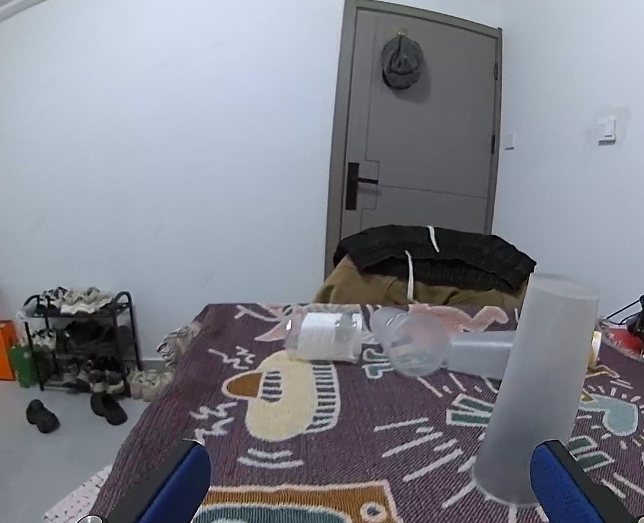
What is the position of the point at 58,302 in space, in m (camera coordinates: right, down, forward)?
(-1.342, 0.134, 1.609)

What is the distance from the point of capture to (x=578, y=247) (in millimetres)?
1244

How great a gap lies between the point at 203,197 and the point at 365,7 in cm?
128.5

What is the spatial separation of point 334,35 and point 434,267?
1462 mm

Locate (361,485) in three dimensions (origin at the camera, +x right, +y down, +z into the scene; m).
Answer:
(0.029, 0.184, 0.276)

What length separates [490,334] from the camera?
48.2 centimetres

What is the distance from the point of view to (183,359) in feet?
1.443

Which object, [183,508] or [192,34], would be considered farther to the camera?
[192,34]

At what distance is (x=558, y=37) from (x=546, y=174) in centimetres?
67.9

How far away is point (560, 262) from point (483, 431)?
1295 mm

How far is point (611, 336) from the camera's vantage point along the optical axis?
654 millimetres

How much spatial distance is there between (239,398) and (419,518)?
25.2 cm

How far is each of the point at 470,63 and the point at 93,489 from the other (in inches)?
91.86

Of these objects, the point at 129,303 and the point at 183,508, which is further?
the point at 129,303

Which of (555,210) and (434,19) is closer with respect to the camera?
(555,210)

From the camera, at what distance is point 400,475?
0.288 metres

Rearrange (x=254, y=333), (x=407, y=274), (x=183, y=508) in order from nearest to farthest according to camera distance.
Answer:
(x=183, y=508) → (x=254, y=333) → (x=407, y=274)

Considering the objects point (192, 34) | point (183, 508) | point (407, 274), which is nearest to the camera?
point (183, 508)

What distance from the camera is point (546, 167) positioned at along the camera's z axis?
4.778 feet

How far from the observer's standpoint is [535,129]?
153.8 centimetres

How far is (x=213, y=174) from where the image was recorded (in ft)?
5.910

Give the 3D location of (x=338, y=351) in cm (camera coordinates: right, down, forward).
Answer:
(2.2, 12.3, 51.3)

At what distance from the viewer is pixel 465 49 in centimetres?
178.2
